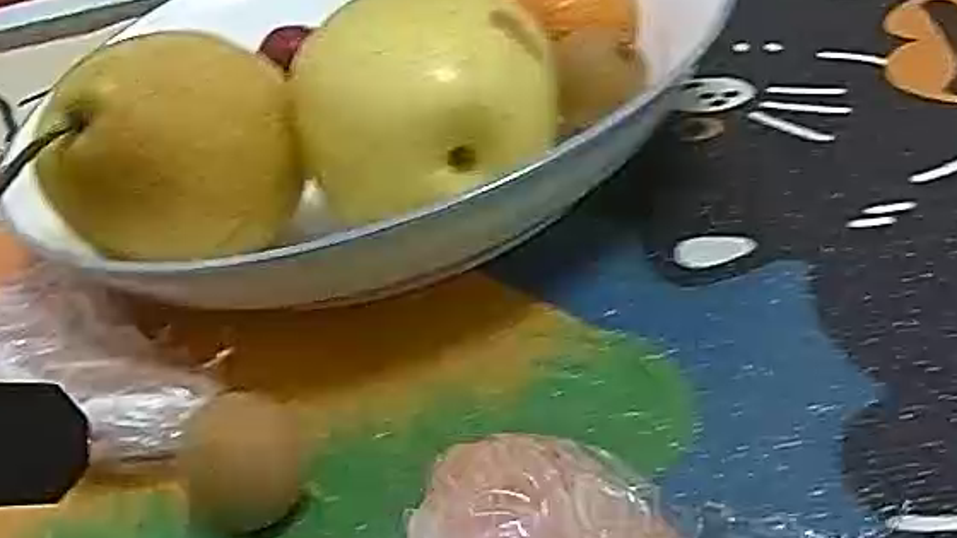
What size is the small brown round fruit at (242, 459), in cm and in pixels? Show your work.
True size ≈ 2.9 cm
Edges: (242, 393), (242, 537)
Size in the image = 537 - 393 = 144 px
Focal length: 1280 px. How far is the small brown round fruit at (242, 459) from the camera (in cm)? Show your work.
Distance from the camera = focal length × true size / size in the image = 1280 × 2.9 / 144 = 25.8 cm
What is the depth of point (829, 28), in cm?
37.7
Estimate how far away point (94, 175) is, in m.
0.260
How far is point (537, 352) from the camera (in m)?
0.279
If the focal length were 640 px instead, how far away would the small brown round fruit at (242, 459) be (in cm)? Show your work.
Distance from the camera = focal length × true size / size in the image = 640 × 2.9 / 144 = 12.9 cm
